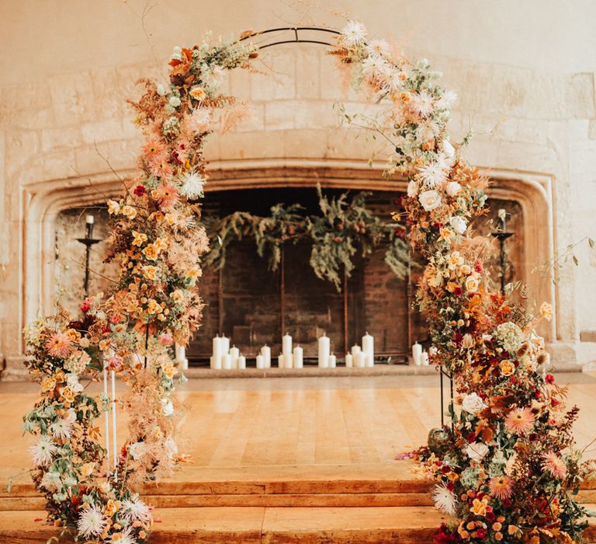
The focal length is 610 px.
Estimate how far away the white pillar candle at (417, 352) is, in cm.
650.4
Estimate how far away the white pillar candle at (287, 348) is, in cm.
647.7
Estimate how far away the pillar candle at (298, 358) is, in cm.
645.7
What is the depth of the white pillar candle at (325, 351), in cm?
648.8
